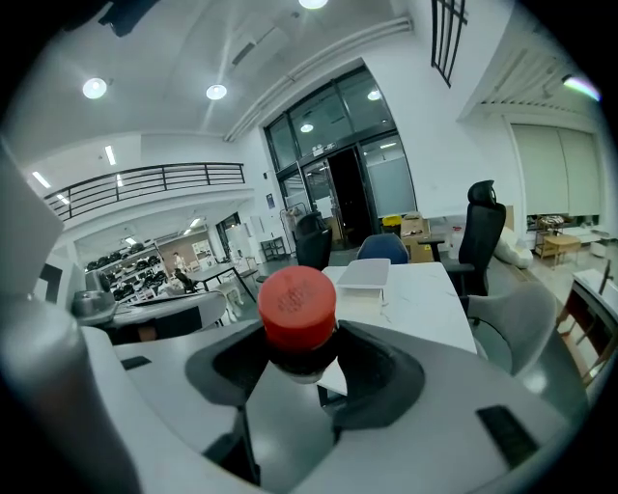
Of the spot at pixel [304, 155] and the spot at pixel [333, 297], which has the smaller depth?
the spot at pixel [333, 297]
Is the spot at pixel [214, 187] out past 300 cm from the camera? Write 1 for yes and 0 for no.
1
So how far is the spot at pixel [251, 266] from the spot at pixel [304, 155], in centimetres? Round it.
approx. 322 cm
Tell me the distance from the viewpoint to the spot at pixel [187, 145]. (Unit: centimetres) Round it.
approx. 303 cm
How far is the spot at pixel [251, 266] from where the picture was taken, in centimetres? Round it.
approx. 287 cm
